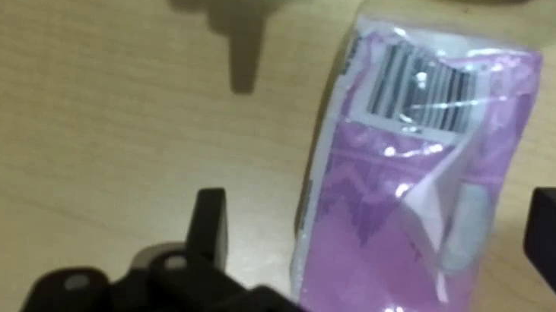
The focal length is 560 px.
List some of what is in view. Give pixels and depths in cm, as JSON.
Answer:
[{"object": "purple packet", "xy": [394, 184], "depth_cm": 18.5}]

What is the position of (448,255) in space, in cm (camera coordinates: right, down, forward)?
(5.1, 3.0, 16.7)

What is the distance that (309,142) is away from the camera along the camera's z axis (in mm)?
205

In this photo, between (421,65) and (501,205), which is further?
(501,205)

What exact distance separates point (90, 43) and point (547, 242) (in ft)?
0.515

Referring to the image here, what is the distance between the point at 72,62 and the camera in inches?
7.72

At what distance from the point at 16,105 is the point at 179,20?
0.223ft

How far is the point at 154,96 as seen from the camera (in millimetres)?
200

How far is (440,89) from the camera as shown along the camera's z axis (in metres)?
0.176

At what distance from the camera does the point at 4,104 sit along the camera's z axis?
20.1 centimetres

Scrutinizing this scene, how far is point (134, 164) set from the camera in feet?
0.683

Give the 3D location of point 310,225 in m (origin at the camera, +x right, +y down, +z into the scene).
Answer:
(0.011, 0.024, 0.193)

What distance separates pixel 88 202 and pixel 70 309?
120mm

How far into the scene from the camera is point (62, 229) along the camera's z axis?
21.7cm

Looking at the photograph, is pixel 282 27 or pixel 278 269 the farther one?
pixel 278 269

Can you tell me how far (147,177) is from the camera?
8.25 inches

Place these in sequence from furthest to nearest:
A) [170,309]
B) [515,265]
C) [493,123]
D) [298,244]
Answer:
[515,265] > [298,244] > [493,123] > [170,309]

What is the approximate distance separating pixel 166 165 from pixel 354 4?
8.9 centimetres
